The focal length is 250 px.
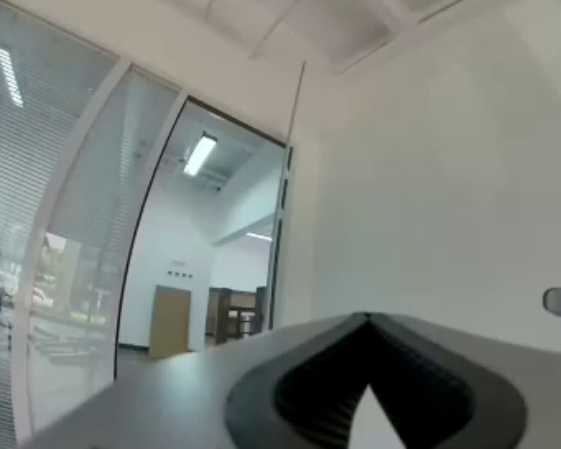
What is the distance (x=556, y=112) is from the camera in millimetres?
588

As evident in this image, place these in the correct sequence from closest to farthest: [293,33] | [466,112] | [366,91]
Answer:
[466,112] < [366,91] < [293,33]

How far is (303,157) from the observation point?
209.5cm

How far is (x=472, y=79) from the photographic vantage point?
40.56 inches

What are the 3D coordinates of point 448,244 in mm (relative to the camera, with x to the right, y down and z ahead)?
(785, 117, 1005)

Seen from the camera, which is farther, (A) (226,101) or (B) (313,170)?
(B) (313,170)

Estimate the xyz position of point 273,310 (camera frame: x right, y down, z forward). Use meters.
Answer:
(-0.059, 0.566, 1.688)

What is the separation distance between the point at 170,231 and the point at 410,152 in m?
1.534

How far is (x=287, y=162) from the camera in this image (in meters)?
1.980

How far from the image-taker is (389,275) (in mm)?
1275

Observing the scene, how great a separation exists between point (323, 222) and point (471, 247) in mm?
1143

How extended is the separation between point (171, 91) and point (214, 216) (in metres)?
0.889

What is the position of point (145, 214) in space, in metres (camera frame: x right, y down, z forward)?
(-0.780, -0.042, 1.469)

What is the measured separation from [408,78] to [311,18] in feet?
4.653

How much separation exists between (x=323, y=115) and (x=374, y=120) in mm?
742

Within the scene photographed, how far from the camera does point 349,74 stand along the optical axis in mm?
2340

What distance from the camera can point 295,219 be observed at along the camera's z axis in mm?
1927

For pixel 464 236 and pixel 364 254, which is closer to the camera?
pixel 464 236

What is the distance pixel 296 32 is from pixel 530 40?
234.8 centimetres

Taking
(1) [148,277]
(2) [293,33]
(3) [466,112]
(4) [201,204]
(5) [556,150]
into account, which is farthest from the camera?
(2) [293,33]

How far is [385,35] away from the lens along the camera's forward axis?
6.828ft

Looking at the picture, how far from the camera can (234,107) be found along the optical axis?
1823 millimetres
